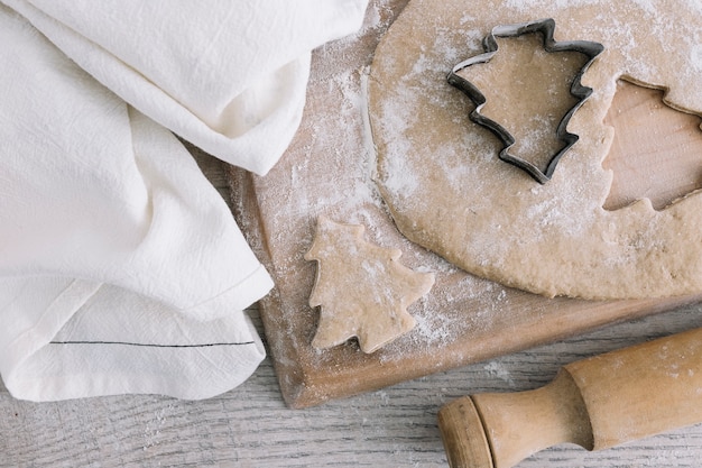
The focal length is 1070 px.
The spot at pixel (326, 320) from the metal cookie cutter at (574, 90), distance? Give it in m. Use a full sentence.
The spot at pixel (326, 320) and the metal cookie cutter at (574, 90) are 0.179 meters apart.
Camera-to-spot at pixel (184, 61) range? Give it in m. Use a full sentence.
The camera sees the spot at pixel (184, 61) at a depth of 0.531 meters.
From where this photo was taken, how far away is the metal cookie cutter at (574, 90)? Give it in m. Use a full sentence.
The metal cookie cutter at (574, 90) has a depth from the camera of 0.567 meters.
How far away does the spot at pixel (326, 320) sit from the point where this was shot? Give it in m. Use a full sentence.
Looking through the camera, the spot at pixel (326, 320) is about 0.557 meters away.
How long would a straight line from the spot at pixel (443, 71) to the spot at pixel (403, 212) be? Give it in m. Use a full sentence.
The real-world distance between the spot at pixel (443, 71) and the spot at pixel (403, 212) is approximately 0.080 meters.
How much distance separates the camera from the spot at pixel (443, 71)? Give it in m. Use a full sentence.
From the viewpoint of this photo, the spot at pixel (443, 71) is 0.576 meters away.
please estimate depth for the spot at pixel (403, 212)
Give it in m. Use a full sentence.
From the viewpoint of this photo, the spot at pixel (403, 212) is 0.570 meters away.
